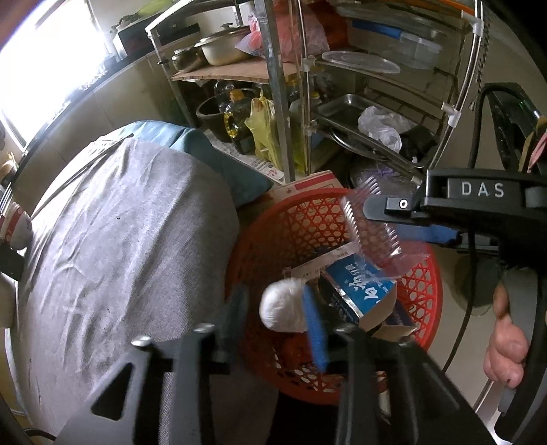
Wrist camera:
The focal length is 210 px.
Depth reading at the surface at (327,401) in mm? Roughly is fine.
~140 millimetres
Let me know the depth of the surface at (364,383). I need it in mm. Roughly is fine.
~46 millimetres
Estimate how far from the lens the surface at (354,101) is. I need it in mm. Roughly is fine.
~495 millimetres
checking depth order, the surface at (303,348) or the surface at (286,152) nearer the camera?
the surface at (303,348)
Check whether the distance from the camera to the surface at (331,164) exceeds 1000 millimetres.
no
